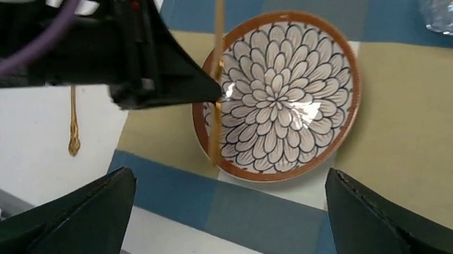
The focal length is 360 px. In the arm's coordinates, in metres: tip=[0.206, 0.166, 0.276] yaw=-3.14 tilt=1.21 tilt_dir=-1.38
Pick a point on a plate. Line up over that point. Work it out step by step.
Plate: at (291, 82)
Spot straight below the gripper: (350, 216)
Gap right in the image ≈ -0.057 m
Gap up in the image ≈ 0.159 m
Image right, in the arm's axes = (cos(yaw), sin(yaw)) = (cos(-3.14), sin(-3.14)) = (-1.000, -0.002)
Image up, in the arm's axes = (-sin(yaw), cos(yaw)) = (0.002, -1.000)
Move = gap right × image right + gap up × image up = -0.057 × (-1.000, -0.002) + 0.159 × (0.002, -1.000) = (0.057, -0.159) m
New position = tip + move = (0.206, 0.166) + (0.057, -0.159) = (0.263, 0.007) m
Length of the move = √(0.057² + (-0.159)²) = 0.169 m
Lined up before moving (within 0.02 m)? 0.169 ≥ 0.02, so no
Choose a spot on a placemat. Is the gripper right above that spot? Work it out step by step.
Placemat: at (425, 142)
Spot straight below the gripper: (350, 216)
Gap right in the image ≈ 0.080 m
Gap up in the image ≈ 0.072 m
Image right, in the arm's axes = (cos(yaw), sin(yaw)) = (cos(-3.14), sin(-3.14)) = (-1.000, -0.002)
Image up, in the arm's axes = (-sin(yaw), cos(yaw)) = (0.002, -1.000)
Move = gap right × image right + gap up × image up = 0.080 × (-1.000, -0.002) + 0.072 × (0.002, -1.000) = (-0.080, -0.072) m
New position = tip + move = (0.206, 0.166) + (-0.080, -0.072) = (0.126, 0.094) m
Length of the move = √((-0.080)² + (-0.072)²) = 0.108 m
Lined up (within 0.02 m)? 0.108 ≥ 0.02, so no
